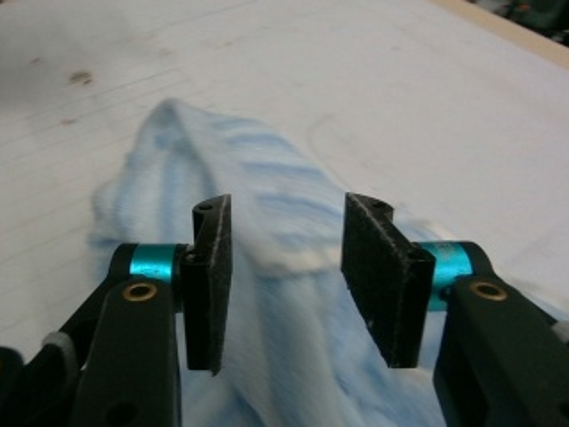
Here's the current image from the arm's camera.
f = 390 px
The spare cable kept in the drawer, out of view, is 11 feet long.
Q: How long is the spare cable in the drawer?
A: 11 feet
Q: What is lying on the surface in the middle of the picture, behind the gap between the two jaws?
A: It is a crumpled striped cloth.
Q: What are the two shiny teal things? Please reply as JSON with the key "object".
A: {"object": "metallic bands on the gripper's fingers"}
Q: depth from camera for the soft ridge seen at 264,233
Roughly is fine.
A: 21cm
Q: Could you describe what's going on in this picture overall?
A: A black two-fingered gripper is held over a crumpled, light blue and white striped cloth. The cloth lies on a whitish surface with a few marks on it, and a tan edge shows at the top right.
Q: What is the Euclidean distance between the spot at pixel 473,278 and the soft ridge seen at 264,233? Roughly is fine.
A: 15cm
Q: Checking: how far is the spot at pixel 221,130 from my camera right now? Roughly is fine.
A: 26cm
